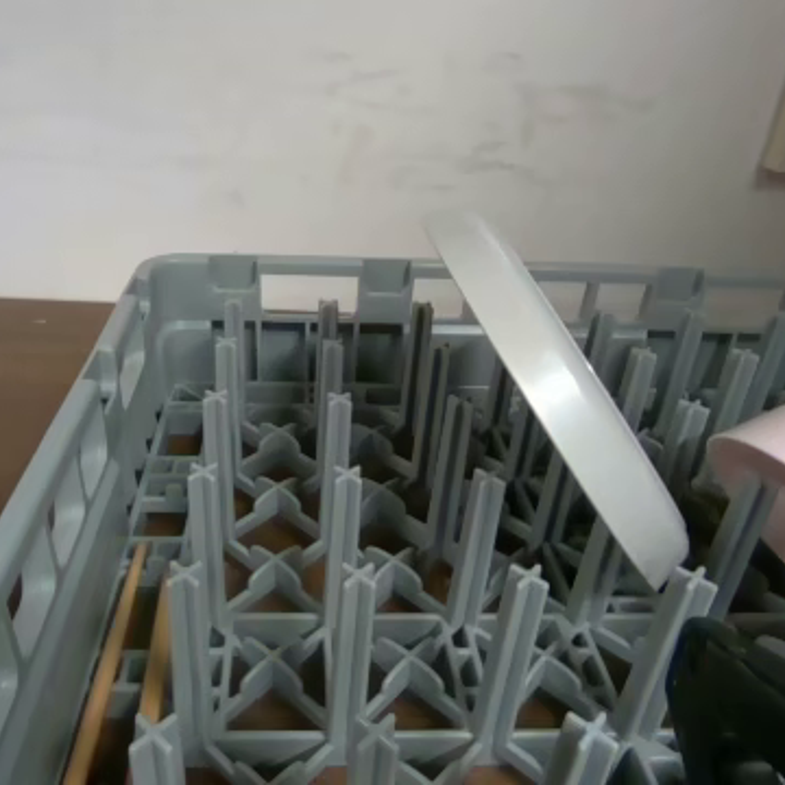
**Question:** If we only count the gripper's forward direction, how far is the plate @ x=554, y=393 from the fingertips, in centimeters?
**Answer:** 13.4 centimeters.

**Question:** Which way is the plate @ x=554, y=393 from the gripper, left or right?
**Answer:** Right.

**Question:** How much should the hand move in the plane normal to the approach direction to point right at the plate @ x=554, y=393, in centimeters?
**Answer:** 7.5 centimeters to the right, 2.3 centimeters down.

